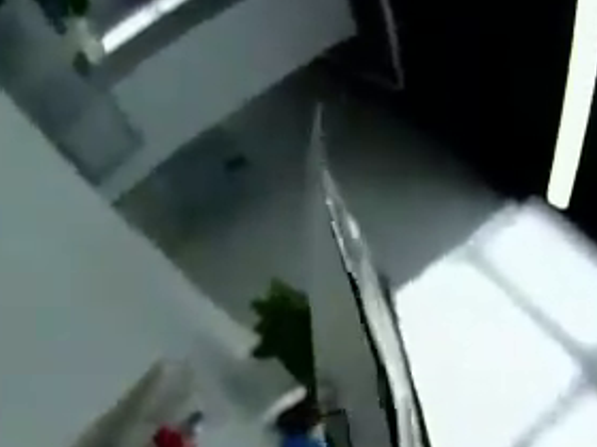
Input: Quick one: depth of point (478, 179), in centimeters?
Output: 289.6 cm from the camera.
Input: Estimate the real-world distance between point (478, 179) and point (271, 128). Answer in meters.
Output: roughly 1.616 m
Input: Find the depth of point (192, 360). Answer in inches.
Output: It's roughly 35.2 in from the lens.
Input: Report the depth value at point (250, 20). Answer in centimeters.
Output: That's 260.9 cm.
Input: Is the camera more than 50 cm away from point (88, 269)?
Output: Yes
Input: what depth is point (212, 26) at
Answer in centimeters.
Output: That's 250.5 cm.
